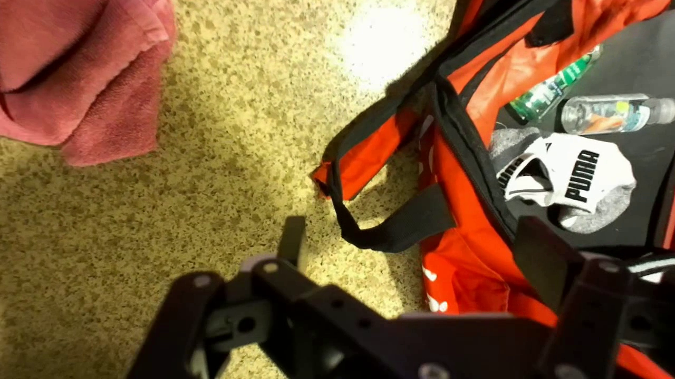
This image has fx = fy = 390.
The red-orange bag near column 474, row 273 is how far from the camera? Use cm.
32.9
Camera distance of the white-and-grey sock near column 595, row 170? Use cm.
36.6
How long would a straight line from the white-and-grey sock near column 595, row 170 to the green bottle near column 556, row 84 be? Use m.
0.096
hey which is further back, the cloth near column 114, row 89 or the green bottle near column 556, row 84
green bottle
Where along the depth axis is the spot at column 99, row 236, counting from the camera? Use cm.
34.4
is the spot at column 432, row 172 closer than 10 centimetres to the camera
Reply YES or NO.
NO
